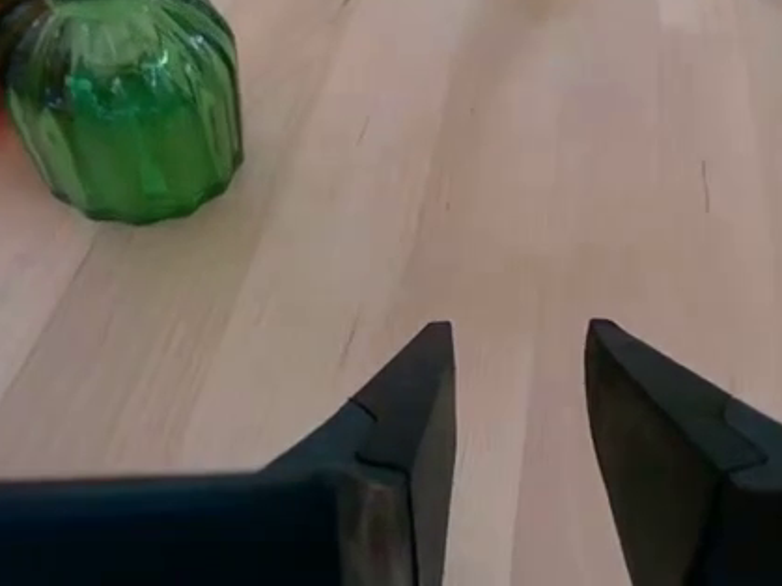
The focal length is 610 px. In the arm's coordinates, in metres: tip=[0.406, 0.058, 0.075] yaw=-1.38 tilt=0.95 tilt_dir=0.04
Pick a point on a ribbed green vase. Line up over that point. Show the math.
Ribbed green vase: pixel (124, 92)
Going straight down, the gripper lands at: (438, 464)
Gap right in the image ≈ -0.093 m
Gap up in the image ≈ 0.075 m
Image right, in the arm's axes = (cos(yaw), sin(yaw)) = (cos(-1.38), sin(-1.38)) = (0.190, -0.982)
Image up, in the arm's axes = (-sin(yaw), cos(yaw)) = (0.982, 0.190)
Move = gap right × image right + gap up × image up = -0.093 × (0.190, -0.982) + 0.075 × (0.982, 0.190) = (0.056, 0.106) m
Goal = tip + move = (0.406, 0.058) + (0.056, 0.106) = (0.462, 0.164) m
Length of the move = √(0.056² + 0.106²) = 0.120 m
Already lined up (within 0.02 m)? 0.120 ≥ 0.02, so no
